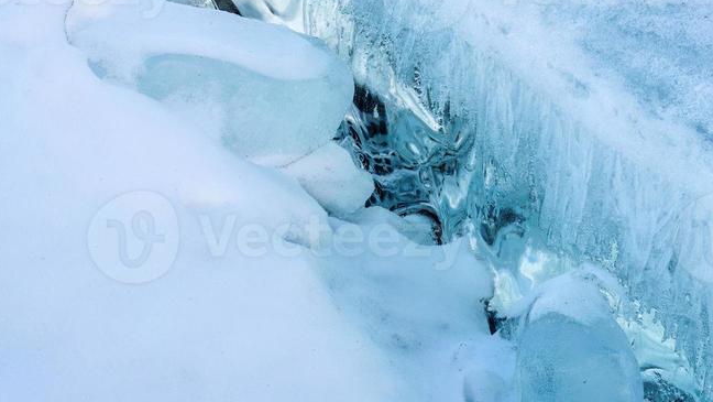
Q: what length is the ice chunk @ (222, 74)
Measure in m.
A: ~0.49 m
